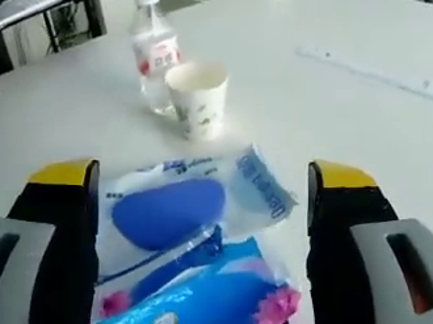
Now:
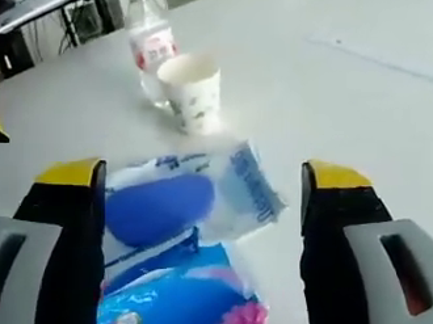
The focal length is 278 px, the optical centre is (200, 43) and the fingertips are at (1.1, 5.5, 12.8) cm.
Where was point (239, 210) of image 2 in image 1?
[252, 210]
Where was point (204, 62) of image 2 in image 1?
[212, 70]
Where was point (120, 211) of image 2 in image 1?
[131, 215]
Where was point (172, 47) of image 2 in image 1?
[176, 55]
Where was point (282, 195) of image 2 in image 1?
[294, 194]
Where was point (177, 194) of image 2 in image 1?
[189, 197]
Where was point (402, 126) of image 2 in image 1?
[391, 133]
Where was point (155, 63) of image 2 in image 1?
[160, 70]
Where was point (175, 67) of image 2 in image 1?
[182, 74]
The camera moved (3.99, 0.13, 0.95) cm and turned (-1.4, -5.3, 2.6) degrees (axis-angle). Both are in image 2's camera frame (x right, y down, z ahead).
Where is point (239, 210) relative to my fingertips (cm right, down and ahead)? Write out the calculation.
Match in image 1: (252, 210)
Lens distortion: too large to triangulate
Depth ~ 20.3 cm
Right of the camera ~ 3.3 cm
Down from the camera ~ 14.2 cm
From the fingertips = (right, down, depth) - fingertips = (3.3, 14.2, 20.3) - (1.1, 5.5, 12.8) = (2.2, 8.7, 7.5) cm
Is that point where the fingertips would close? no
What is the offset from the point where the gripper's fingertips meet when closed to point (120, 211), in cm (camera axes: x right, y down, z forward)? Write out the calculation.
Match in image 1: (131, 215)
Lens distortion: too large to triangulate
Depth ~ 21.6 cm
Right of the camera ~ -7.5 cm
Down from the camera ~ 15.7 cm
From the fingertips = (right, down, depth) - fingertips = (-7.5, 15.7, 21.6) - (1.1, 5.5, 12.8) = (-8.6, 10.2, 8.8) cm
Is that point where the fingertips would close? no
